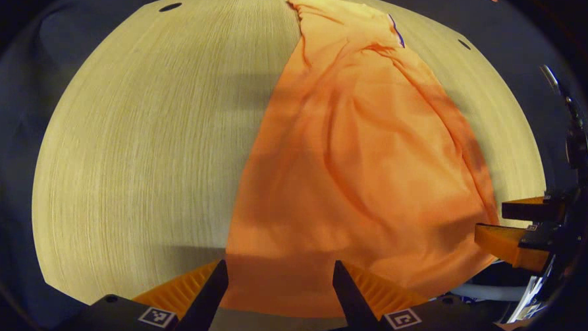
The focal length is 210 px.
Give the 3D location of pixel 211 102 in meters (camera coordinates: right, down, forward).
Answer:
(-0.085, -0.077, 0.202)

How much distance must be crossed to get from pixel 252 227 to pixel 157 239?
0.092 metres

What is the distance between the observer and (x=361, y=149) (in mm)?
195

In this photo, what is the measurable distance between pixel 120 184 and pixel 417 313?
26.2 centimetres

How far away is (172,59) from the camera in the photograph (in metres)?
0.221

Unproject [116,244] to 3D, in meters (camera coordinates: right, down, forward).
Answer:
(-0.177, 0.086, 0.140)

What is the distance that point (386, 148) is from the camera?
20.0 centimetres

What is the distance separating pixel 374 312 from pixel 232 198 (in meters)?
0.145

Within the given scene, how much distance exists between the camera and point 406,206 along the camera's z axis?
0.180m

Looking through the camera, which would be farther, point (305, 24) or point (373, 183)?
point (305, 24)

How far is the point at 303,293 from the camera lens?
0.151 m

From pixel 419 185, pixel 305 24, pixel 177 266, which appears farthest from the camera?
pixel 305 24

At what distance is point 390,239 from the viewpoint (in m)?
0.169

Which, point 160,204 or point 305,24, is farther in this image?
point 305,24

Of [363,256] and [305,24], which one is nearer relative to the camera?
[363,256]

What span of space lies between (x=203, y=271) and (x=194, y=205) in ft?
0.230

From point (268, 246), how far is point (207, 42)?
308mm

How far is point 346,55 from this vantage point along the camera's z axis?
0.790 feet

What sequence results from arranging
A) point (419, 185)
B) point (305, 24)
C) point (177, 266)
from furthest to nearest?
1. point (305, 24)
2. point (419, 185)
3. point (177, 266)

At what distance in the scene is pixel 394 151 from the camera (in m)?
0.200

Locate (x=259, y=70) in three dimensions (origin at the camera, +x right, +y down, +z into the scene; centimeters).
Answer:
(-3.9, -12.8, 22.3)

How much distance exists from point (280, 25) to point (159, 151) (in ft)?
0.904

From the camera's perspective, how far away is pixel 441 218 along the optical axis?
0.594 ft
